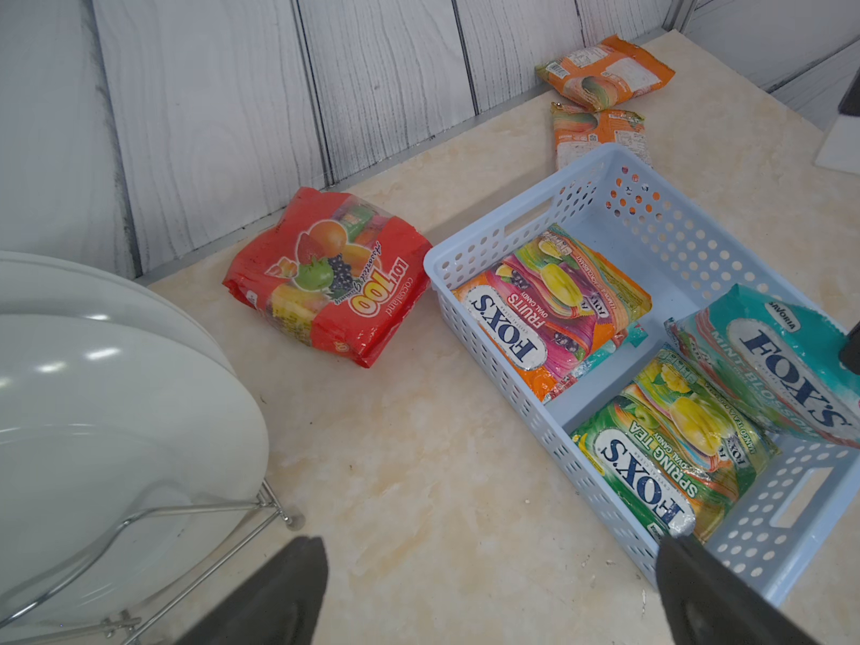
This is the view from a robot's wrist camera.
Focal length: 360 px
Could you check whether the gripper is right or left of the teal mint bag at <764, 348> in this image?
(a) left (b) right
(a) left

what side of the gripper is the white plate at <104, 424> on, horizontally speaking, in this image?
(a) left (b) right
(a) left

The teal mint bag at <764, 348> is where the red bag at <330, 274> has to end up. Which way does it move, left or right?
(a) right (b) left
(a) right

camera-relative depth of the white plate at <104, 424> versus the red bag at <330, 274>: closer or farther?
(a) farther (b) closer
(b) closer

To bring the white plate at <104, 424> over to the red bag at <330, 274>, does the robot need to move it down or up in the image?
(a) down (b) up
(b) up

